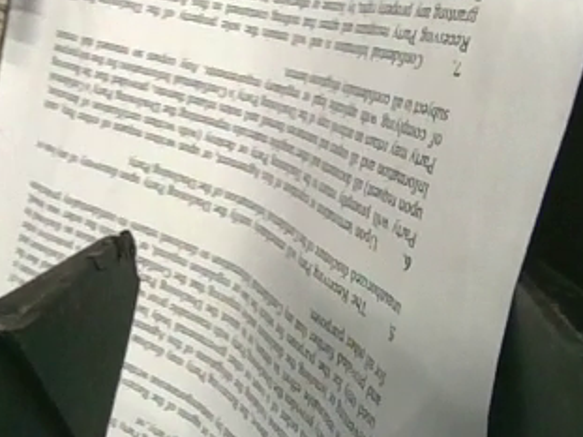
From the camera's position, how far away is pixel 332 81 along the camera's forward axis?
19.3 centimetres

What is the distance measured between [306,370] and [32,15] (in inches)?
5.77

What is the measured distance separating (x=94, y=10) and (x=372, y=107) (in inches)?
4.02

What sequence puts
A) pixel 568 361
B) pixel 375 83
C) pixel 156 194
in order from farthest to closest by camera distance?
pixel 156 194 → pixel 375 83 → pixel 568 361

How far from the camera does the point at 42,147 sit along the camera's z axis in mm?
258

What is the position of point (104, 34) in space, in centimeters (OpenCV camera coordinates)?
(-5.5, -5.4, 24.0)

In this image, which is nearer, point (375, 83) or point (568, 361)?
point (568, 361)

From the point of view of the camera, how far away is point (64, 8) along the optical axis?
25.1cm

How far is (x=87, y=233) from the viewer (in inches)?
9.75

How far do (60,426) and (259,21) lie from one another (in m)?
0.123

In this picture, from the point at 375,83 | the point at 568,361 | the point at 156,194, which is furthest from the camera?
the point at 156,194

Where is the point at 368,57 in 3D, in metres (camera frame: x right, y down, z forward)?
(0.018, -0.038, 0.186)

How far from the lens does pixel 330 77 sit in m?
0.193

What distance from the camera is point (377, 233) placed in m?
0.182

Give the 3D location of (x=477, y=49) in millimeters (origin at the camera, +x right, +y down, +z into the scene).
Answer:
(37, -34, 159)

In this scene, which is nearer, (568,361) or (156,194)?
(568,361)

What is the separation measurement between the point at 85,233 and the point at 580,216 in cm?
14.8

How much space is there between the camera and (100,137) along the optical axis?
242mm

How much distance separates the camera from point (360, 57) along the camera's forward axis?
0.187 meters

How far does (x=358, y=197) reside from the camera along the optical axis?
0.187 metres

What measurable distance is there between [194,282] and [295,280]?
3.5 cm

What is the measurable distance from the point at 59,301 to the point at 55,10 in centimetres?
16.6
